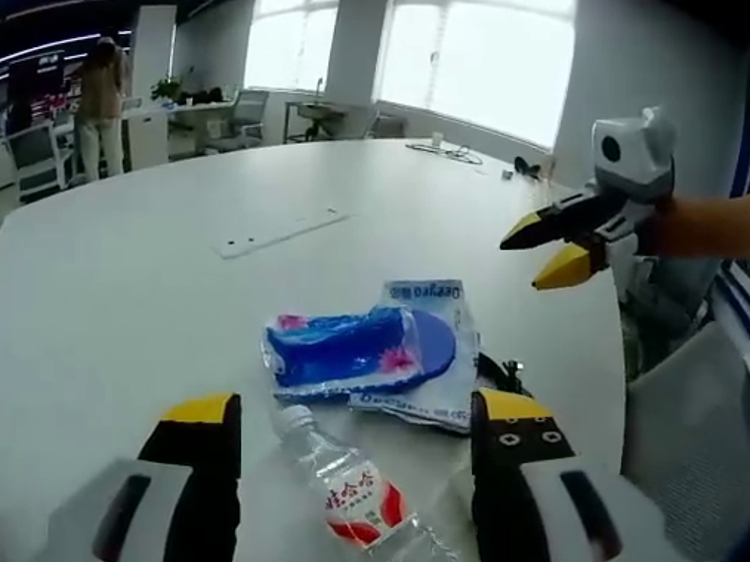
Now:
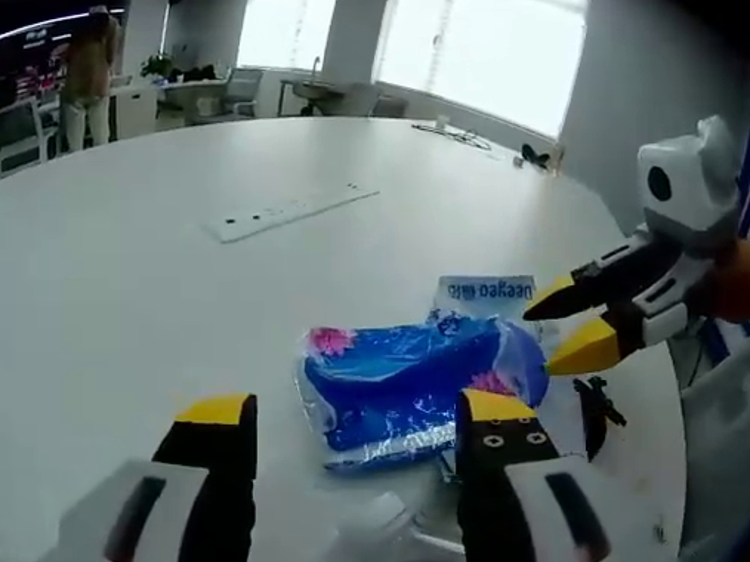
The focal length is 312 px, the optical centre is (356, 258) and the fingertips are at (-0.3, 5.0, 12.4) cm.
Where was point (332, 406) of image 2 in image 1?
[283, 359]
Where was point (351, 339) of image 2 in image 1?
[307, 322]
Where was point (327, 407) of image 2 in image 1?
[279, 360]
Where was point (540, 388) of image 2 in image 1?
[444, 362]
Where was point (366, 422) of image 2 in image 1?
[307, 372]
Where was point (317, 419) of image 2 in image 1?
[272, 369]
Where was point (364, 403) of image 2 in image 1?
[306, 359]
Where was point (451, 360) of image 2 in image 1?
[364, 335]
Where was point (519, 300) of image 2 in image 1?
[445, 298]
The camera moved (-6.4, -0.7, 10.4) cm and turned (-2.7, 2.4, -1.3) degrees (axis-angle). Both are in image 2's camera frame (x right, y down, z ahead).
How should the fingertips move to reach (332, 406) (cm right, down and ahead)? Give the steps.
In image 1: (283, 359)
Lens distortion: small
Corrected for the turn = (283, 359) rotated by (2.7, -2.4, 1.3) degrees = (268, 342)
Disparity in x = 268 − 332 = -64 px
Pixels from centre = 268 − 356 = -88 px
Depth = (focal length × move right − pixels from centre × move ahead) / disparity = (312 × (-6.4) − (-88) × 10.4) / (-64) = (-1996.8 − (-915.2)) / (-64) = -1081.6 / (-64) = 16.9 cm
Right of the camera ≈ -1.4 cm
Down from the camera ≈ 8.7 cm
From the fingertips = (right, down, depth) − fingertips = (-1.4, 8.7, 16.9) − (-0.3, 5.0, 12.4) = (-1.1, 3.7, 4.5) cm
Is that point where the fingertips would close? no
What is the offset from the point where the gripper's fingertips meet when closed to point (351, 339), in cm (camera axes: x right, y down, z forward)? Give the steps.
In image 1: (307, 322)
Lens distortion: small
Corrected for the turn = (307, 322) rotated by (2.7, -2.4, 1.3) degrees = (293, 306)
Disparity in x = 293 − 351 = -58 px
Pixels from centre = 293 − 356 = -63 px
Depth = (focal length × move right − pixels from centre × move ahead) / disparity = (312 × (-6.4) − (-63) × 10.4) / (-58) = (-1996.8 − (-655.2)) / (-58) = -1341.6 / (-58) = 23.1 cm
Right of the camera = (x − centre x) × depth / focal length = (351 − 356) × 23.1 / 312 = -0.4 cm
Down from the camera = (y − centre y) × depth / focal length = (339 − 258) × 23.1 / 312 = 6.0 cm
From the fingertips = (right, down, depth) − fingertips = (-0.4, 6.0, 23.1) − (-0.3, 5.0, 12.4) = (-0.1, 1.0, 10.7) cm
Is that point where the fingertips would close? no
